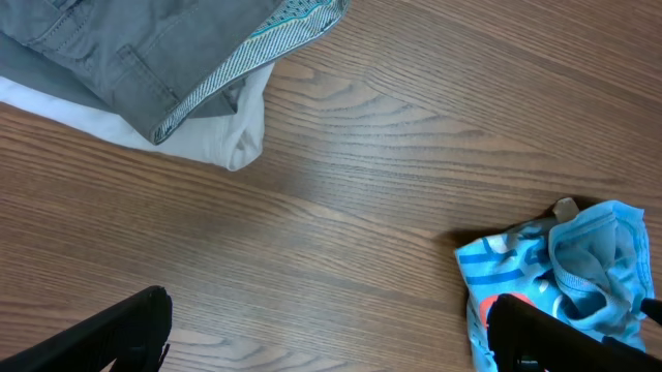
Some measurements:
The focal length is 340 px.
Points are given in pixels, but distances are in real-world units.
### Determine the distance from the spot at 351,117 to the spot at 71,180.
Straight line: 263 mm.

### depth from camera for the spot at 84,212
It's roughly 307 mm from the lens.

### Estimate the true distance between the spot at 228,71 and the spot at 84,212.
Looks like 206 mm.

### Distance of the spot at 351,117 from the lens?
That's 329 mm.

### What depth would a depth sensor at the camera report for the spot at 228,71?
223 mm or so.

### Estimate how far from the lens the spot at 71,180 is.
That's 302 mm.

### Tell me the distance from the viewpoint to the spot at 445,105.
It's 341 mm away.

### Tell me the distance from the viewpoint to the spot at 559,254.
It's 335 mm away.

